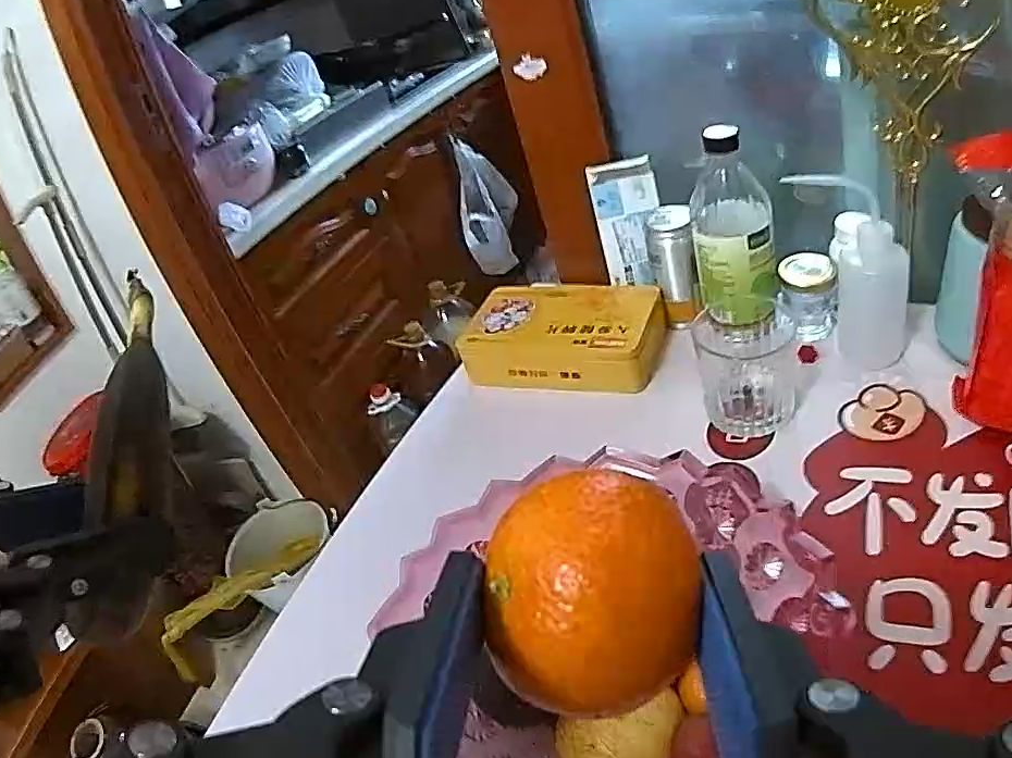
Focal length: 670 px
To fit around the plastic bottle at (732, 208), the fingers should spread 7.0 centimeters.
The estimated depth of the yellow box at (532, 336) from the camera is 61.6 centimeters.
Of the small orange at (593, 557) and the plastic bottle at (732, 208), the one farther from the camera is the plastic bottle.
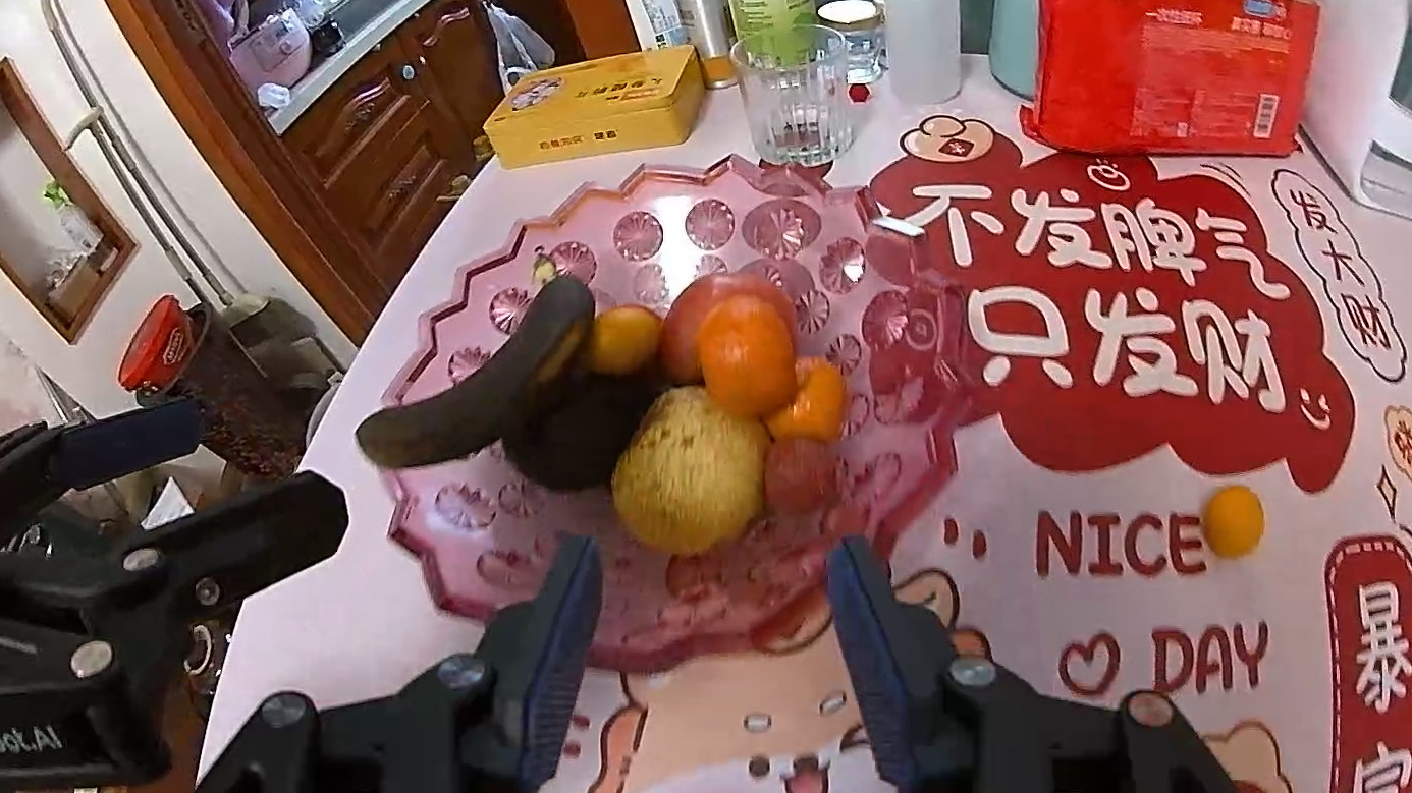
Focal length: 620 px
The estimated depth of the plastic bottle at (924, 7) from the camera is 39.5 centimeters.
Of the small orange at (743, 343) and the yellow box at (641, 99), the one farther from the camera is the yellow box.
